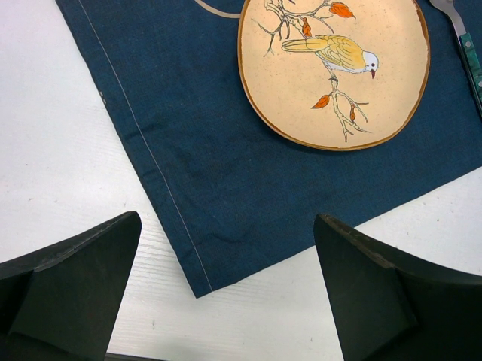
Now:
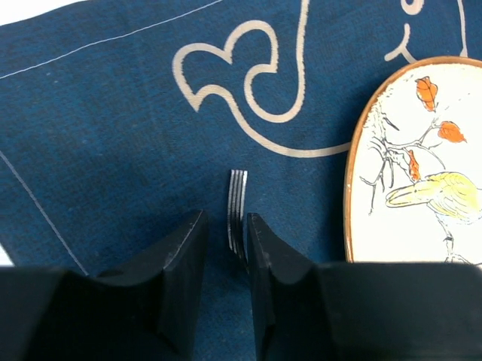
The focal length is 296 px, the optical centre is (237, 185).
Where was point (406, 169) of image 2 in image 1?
[300, 29]
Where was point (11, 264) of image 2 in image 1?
[80, 48]
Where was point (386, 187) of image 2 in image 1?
[283, 38]
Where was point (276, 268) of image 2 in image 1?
on the gripper
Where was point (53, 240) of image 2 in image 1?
[97, 40]
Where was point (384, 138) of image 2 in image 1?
[281, 6]
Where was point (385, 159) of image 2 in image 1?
[282, 20]
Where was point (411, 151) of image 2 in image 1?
[305, 18]
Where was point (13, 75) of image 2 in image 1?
out of view
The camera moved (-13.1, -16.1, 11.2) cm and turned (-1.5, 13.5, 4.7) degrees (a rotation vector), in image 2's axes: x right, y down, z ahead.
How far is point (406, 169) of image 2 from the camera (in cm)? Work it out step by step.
In image 1: (300, 29)
Lens distortion: small
With the camera's turn undone = (300, 29) rotated by (1.5, -13.5, -4.7) degrees = (217, 20)
Parallax in x = 217 − 406 = -189 px
Pixels from centre = 217 − 237 = -20 px
Depth = (focal length × move right − pixels from centre × move ahead) / parallax = (296 × (-13.1) − (-20) × 11.2) / (-189) = (-3877.6 − (-224)) / (-189) = -3653.6 / (-189) = 19.3 cm
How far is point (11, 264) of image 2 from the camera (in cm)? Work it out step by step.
In image 1: (80, 48)
Lens distortion: small
With the camera's turn undone = (80, 48) rotated by (1.5, -13.5, -4.7) degrees = (-42, 31)
Parallax in y = 31 − 264 = -233 px
Pixels from centre = 31 − 185 = -154 px
Depth = (focal length × move down − pixels from centre × move ahead) / parallax = (296 × (-16.1) − (-154) × 11.2) / (-233) = (-4765.6 − (-1724.8)) / (-233) = -3040.8 / (-233) = 13.1 cm
